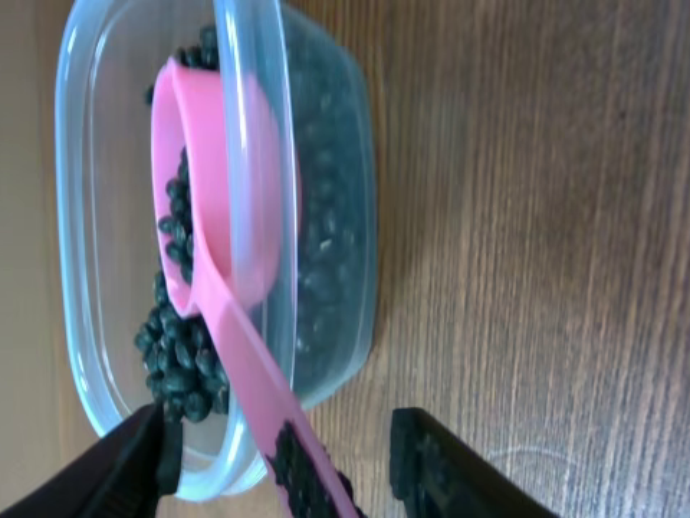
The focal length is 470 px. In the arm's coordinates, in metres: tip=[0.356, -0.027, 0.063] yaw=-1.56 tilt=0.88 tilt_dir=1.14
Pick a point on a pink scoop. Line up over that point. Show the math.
Pink scoop: at (189, 107)
Going straight down, the gripper lands at: (458, 357)
Gap right in the image ≈ -0.034 m
Gap up in the image ≈ 0.069 m
Image right, in the arm's axes = (cos(yaw), sin(yaw)) = (cos(-1.56), sin(-1.56)) = (0.011, -1.000)
Image up, in the arm's axes = (-sin(yaw), cos(yaw)) = (1.000, 0.011)
Move = gap right × image right + gap up × image up = -0.034 × (0.011, -1.000) + 0.069 × (1.000, 0.011) = (0.069, 0.035) m
Goal = tip + move = (0.356, -0.027) + (0.069, 0.035) = (0.425, 0.008) m
Distance to move = √(0.069² + 0.035²) = 0.077 m
Lined up to begin with (within 0.02 m)? 0.077 ≥ 0.02, so no
